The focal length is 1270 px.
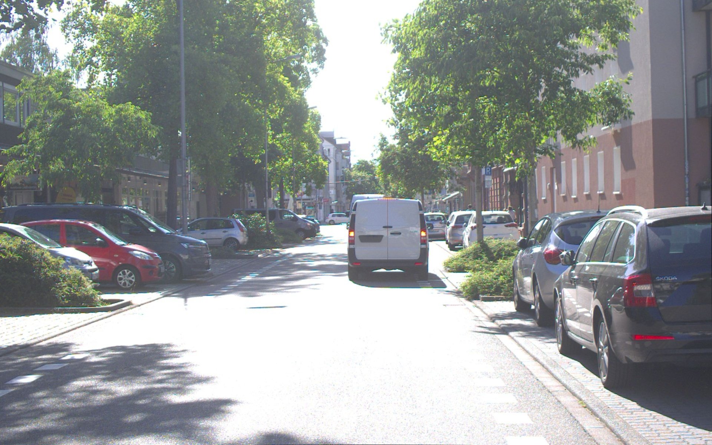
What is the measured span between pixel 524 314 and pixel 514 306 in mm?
1794

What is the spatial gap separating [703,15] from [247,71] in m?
19.5

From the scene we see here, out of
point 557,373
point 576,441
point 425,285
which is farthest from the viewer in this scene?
point 425,285

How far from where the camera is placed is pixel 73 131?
108 feet

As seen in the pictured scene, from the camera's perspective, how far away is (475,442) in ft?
27.5

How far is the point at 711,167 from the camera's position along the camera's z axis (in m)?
33.3

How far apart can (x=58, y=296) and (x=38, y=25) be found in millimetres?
4582

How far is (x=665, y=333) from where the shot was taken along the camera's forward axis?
375 inches

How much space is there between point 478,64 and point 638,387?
11421mm

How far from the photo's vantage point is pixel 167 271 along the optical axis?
28.2 metres

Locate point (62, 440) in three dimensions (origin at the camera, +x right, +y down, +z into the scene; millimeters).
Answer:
(-2025, 1541, 8847)

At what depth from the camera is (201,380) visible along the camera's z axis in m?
11.8

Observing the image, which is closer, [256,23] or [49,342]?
[49,342]

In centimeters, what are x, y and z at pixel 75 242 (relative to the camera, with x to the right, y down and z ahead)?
(-614, 54, 2805)

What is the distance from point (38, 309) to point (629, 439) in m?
14.9

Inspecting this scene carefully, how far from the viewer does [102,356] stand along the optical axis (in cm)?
1455

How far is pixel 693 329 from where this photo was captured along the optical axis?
948 cm

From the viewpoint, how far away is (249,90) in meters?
47.8

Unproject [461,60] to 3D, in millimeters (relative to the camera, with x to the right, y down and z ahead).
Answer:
(1770, -2577, 20890)

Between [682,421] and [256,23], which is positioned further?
[256,23]

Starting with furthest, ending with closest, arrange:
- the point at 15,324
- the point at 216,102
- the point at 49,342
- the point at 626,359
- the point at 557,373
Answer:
the point at 216,102
the point at 15,324
the point at 49,342
the point at 557,373
the point at 626,359

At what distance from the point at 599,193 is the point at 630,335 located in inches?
1387

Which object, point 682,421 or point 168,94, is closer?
point 682,421
